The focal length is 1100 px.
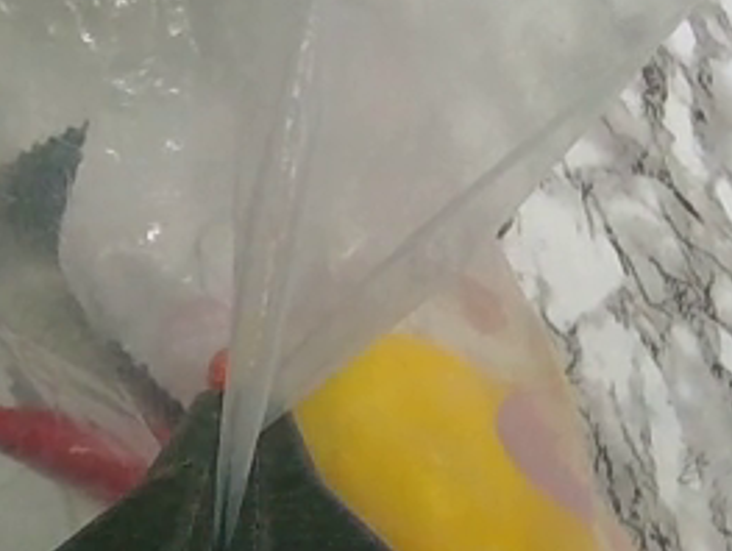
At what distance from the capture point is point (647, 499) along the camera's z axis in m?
0.32

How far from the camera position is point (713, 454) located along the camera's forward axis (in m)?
0.33

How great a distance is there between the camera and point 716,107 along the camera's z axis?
14.47 inches

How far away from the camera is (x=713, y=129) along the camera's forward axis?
0.36m

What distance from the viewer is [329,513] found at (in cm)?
10.0

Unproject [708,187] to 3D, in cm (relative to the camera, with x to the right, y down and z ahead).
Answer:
(10.9, -2.8, 35.7)

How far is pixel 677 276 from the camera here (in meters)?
0.34

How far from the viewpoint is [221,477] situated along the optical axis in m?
0.11

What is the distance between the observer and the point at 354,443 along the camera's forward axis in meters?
0.16

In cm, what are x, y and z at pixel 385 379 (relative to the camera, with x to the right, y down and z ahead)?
(0.3, 1.6, 16.6)

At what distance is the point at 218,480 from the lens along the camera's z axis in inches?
4.31
